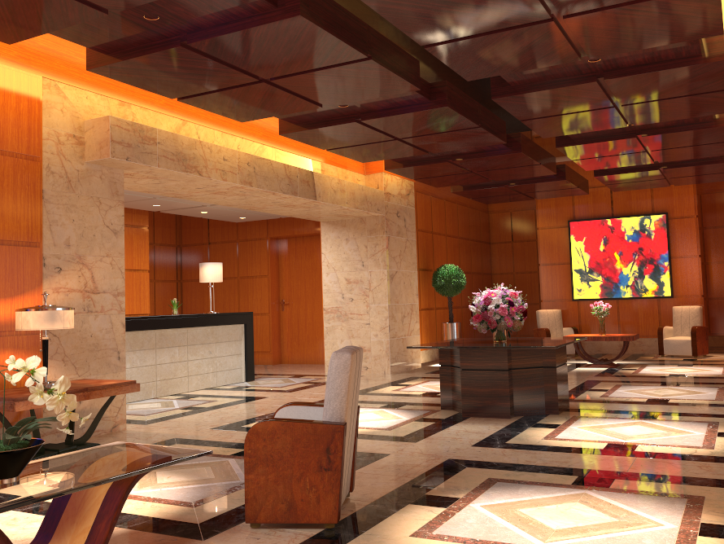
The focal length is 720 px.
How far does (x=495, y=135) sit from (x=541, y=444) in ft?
14.3

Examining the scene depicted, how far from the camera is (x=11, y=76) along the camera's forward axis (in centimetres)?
647

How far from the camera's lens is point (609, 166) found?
11538 millimetres

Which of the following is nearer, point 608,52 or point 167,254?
point 608,52

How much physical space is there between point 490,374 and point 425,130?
3.05 metres

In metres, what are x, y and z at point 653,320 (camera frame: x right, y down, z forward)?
(5.97, 0.99, 14.81)

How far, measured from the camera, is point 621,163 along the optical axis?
444 inches

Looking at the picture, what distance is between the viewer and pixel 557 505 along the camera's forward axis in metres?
4.30

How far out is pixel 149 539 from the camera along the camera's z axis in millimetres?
3907

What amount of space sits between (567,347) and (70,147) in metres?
10.8

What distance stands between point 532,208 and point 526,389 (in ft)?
37.2

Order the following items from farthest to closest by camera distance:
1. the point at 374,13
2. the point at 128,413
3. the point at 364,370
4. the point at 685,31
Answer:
the point at 364,370
the point at 128,413
the point at 374,13
the point at 685,31

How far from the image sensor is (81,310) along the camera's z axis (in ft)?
23.3

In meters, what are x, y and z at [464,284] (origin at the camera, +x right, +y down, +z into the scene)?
(2.02, 0.25, 14.26)

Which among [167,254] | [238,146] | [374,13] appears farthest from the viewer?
[167,254]

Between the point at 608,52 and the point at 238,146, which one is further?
the point at 238,146

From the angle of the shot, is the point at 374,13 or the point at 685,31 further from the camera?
the point at 374,13

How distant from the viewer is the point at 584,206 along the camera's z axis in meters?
15.5

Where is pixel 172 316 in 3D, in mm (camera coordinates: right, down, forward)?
(-2727, 638, 10403)

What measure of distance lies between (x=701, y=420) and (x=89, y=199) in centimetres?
639

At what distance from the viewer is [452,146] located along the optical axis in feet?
31.7

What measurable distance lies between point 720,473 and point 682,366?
770 cm

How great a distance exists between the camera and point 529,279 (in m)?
18.2
